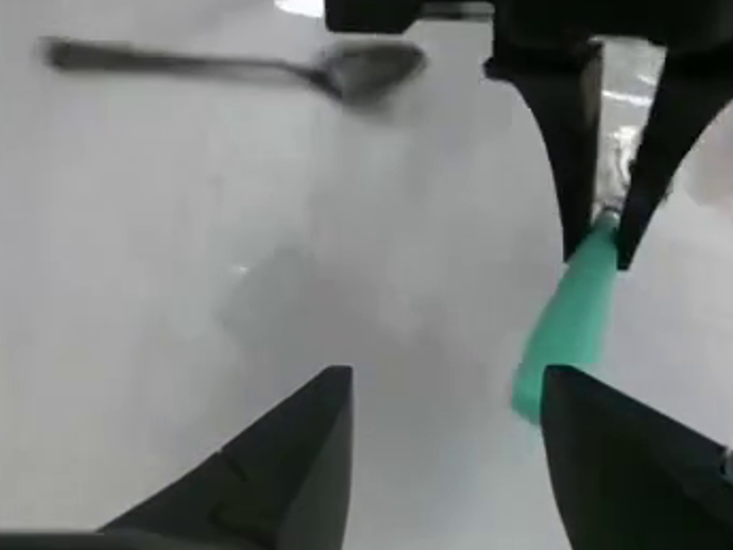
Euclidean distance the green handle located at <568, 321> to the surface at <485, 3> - 9.3 centimeters
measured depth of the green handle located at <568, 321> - 18.6 centimeters
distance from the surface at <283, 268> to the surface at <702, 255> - 22.5 centimeters
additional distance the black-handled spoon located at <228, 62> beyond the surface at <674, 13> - 19.4 centimeters
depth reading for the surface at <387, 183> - 30.5 centimeters
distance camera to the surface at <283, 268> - 25.4 centimeters
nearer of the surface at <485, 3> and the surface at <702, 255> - the surface at <485, 3>
